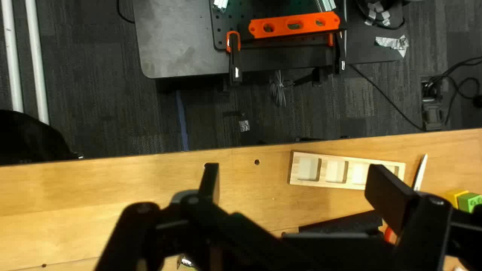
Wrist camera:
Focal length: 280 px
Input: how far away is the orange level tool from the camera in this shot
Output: about 58.2 cm
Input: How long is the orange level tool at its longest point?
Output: about 20.1 cm
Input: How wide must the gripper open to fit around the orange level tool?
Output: about 4.0 cm
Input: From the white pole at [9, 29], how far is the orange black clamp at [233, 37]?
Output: about 105.3 cm
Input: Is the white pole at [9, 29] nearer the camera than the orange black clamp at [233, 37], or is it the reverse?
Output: the orange black clamp
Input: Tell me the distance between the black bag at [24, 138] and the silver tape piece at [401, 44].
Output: about 125.3 cm
